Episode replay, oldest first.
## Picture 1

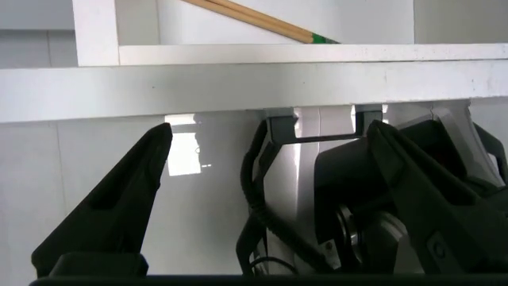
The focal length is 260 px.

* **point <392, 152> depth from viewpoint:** 10.7 centimeters
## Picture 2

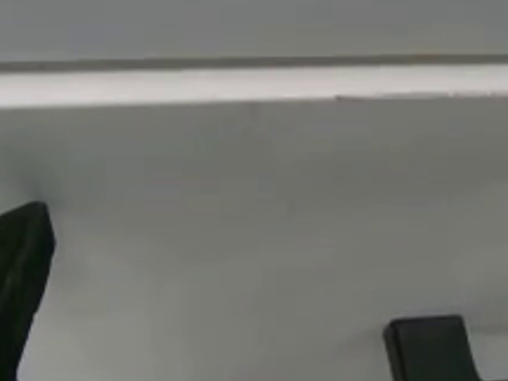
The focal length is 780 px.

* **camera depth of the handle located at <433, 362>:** 18.7 centimeters
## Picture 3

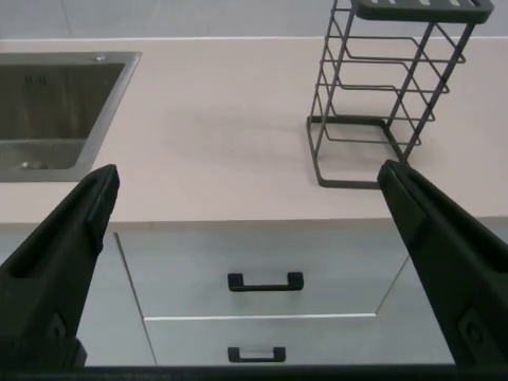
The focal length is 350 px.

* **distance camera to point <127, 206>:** 37.5 centimeters
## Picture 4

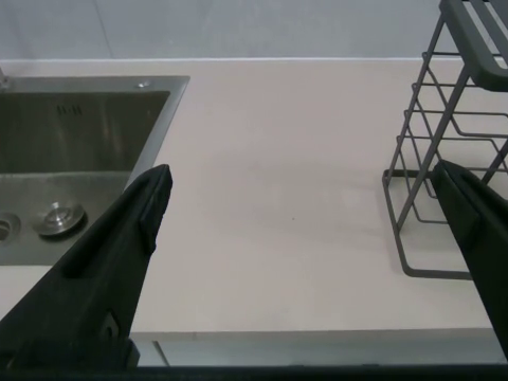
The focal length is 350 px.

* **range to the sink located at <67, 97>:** 63.0 centimeters
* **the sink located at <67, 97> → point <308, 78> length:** 42.8 centimeters
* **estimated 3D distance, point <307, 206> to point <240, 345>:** 16.9 centimeters
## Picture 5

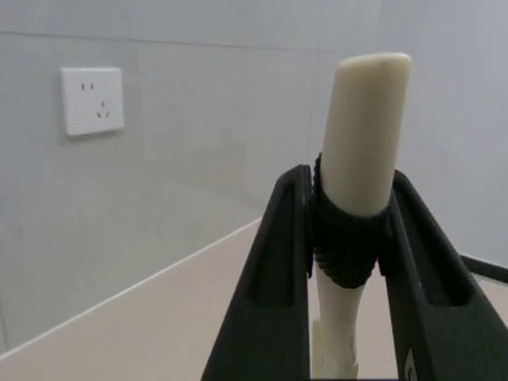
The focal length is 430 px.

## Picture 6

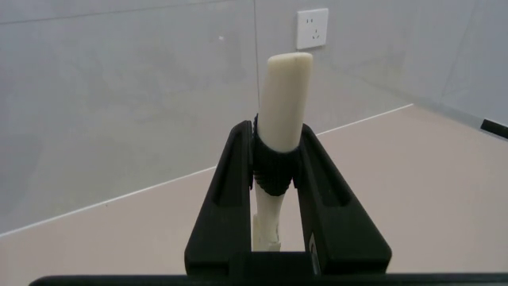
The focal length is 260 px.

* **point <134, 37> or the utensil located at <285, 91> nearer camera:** the utensil located at <285, 91>
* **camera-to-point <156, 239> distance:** 44.5 centimeters
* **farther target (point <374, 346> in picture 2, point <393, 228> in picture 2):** point <374, 346> in picture 2
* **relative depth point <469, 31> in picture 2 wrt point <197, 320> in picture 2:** -6.4 centimeters
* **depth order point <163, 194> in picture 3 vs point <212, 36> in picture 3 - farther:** point <212, 36> in picture 3
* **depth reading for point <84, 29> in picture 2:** 10.5 centimeters
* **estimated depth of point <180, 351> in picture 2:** 18.9 centimeters
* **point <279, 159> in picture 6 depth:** 9.7 centimeters
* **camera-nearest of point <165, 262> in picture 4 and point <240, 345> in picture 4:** point <240, 345> in picture 4
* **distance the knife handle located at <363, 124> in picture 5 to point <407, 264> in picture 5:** 2.9 centimeters
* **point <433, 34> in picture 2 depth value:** 11.1 centimeters
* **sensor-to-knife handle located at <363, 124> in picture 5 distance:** 8.2 centimeters
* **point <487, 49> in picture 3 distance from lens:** 85.0 centimeters
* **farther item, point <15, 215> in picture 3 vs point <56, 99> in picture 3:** point <56, 99> in picture 3
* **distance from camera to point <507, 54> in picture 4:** 21.7 centimeters
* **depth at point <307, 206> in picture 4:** 39.8 centimeters
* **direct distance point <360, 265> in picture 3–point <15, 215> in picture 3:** 42.0 centimeters
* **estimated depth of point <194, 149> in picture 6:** 53.0 centimeters
